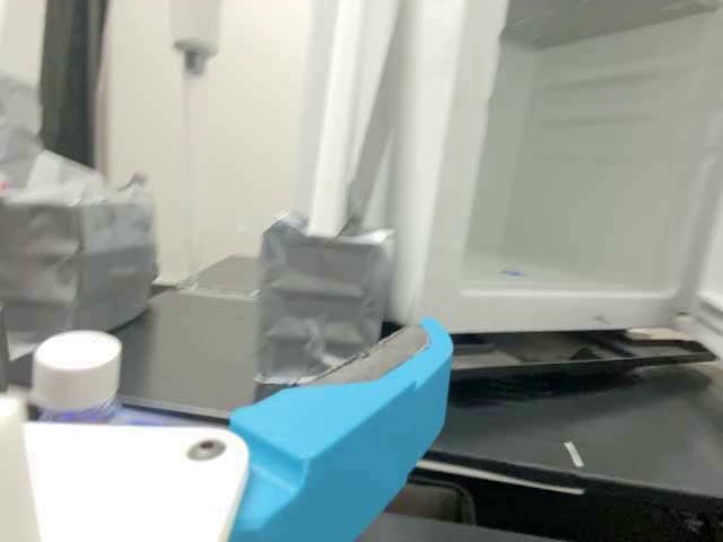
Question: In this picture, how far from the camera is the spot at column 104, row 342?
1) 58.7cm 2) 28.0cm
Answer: 2

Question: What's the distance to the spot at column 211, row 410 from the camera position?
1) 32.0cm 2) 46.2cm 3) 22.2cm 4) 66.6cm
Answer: 1

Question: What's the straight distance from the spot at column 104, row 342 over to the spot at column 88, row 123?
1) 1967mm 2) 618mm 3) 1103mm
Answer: 3

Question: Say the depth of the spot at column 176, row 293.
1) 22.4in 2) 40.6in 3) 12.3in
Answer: 1

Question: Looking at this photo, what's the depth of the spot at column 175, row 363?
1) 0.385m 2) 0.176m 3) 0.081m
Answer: 1

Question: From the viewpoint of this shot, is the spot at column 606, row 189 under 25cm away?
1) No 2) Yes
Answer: 1

